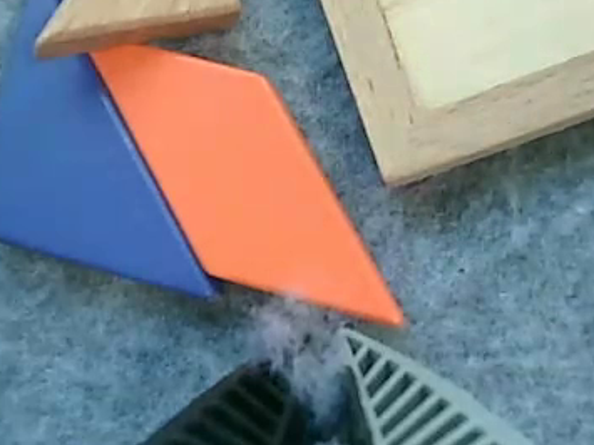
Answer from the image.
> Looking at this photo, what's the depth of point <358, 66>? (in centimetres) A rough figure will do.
The range from the camera to point <358, 66> is 13 centimetres.
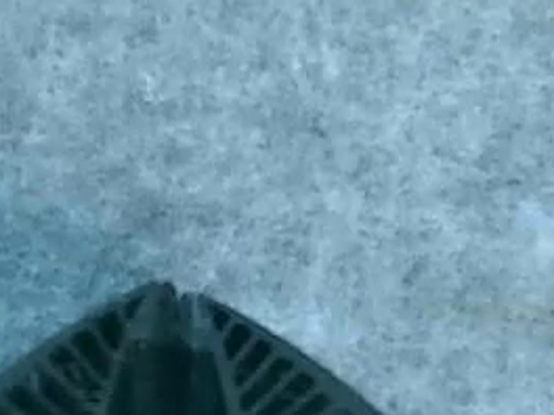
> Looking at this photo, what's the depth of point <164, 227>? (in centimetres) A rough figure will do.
The range from the camera to point <164, 227> is 14 centimetres.
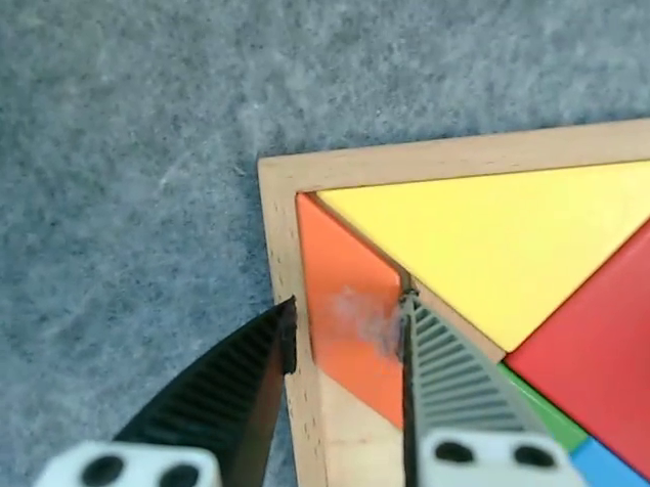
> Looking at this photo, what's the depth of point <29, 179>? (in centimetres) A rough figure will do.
The range from the camera to point <29, 179> is 13 centimetres.
